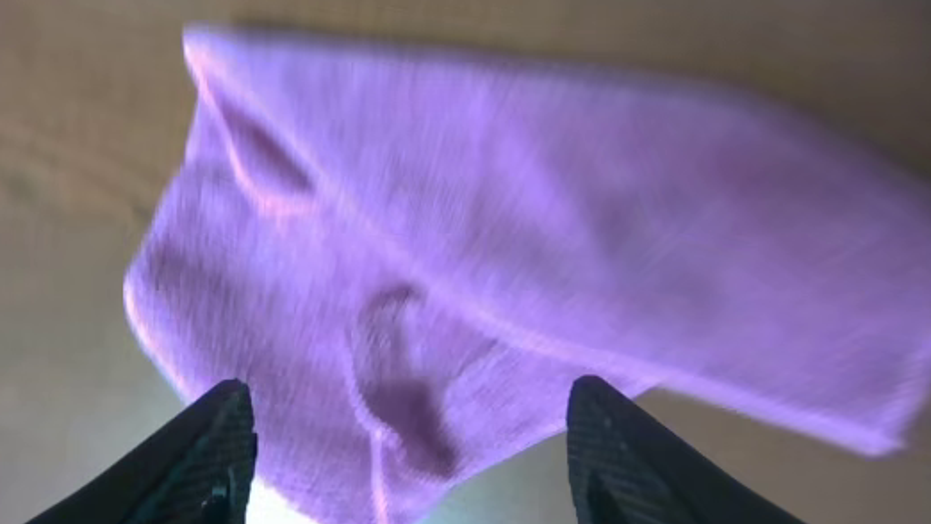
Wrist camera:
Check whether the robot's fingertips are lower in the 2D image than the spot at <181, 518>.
no
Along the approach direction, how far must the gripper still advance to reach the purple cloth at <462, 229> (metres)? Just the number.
0.134
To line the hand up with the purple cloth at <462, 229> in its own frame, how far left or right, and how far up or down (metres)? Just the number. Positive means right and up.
[0.023, -0.031]
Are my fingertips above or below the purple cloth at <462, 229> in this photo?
below
